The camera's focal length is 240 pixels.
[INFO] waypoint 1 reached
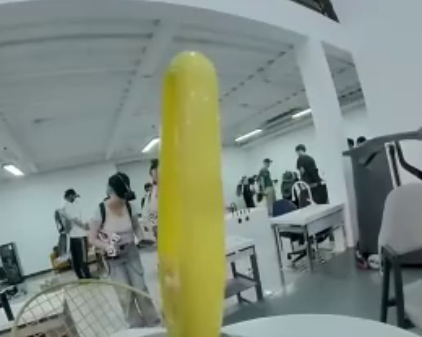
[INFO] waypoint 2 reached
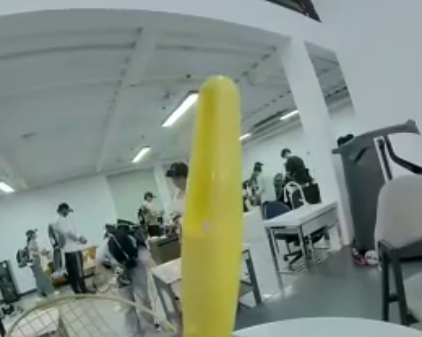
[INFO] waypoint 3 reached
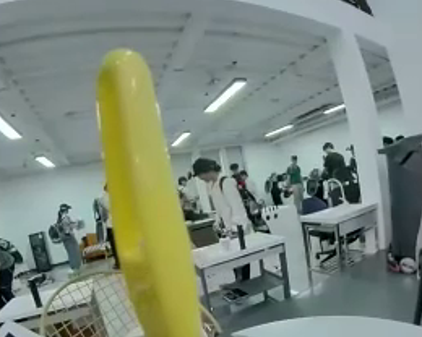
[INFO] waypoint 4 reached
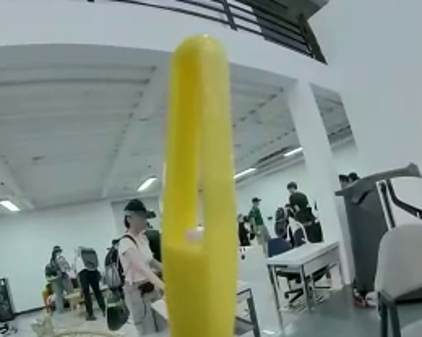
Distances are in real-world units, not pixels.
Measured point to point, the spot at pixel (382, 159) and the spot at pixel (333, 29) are 1.97 m apart.
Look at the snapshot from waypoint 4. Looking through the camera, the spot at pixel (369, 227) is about 1.76 m away.
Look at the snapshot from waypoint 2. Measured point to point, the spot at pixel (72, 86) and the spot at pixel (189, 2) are 1.70 m apart.
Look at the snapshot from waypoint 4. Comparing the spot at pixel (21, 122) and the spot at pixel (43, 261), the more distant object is the spot at pixel (43, 261).
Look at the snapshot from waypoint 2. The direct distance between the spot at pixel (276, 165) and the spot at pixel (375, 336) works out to 5.80 m.
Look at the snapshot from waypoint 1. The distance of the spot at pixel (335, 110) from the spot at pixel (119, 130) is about 3.73 m.
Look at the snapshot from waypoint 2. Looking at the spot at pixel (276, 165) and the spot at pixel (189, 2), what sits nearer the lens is the spot at pixel (189, 2).
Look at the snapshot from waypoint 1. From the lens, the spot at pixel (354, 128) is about 5.52 m away.
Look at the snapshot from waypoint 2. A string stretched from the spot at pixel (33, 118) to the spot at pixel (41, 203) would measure 3.09 m.
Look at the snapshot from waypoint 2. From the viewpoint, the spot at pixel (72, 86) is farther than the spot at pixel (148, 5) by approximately 0.97 m.
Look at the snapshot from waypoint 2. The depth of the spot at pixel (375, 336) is 0.27 m.
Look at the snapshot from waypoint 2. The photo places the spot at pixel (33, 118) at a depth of 3.00 m.
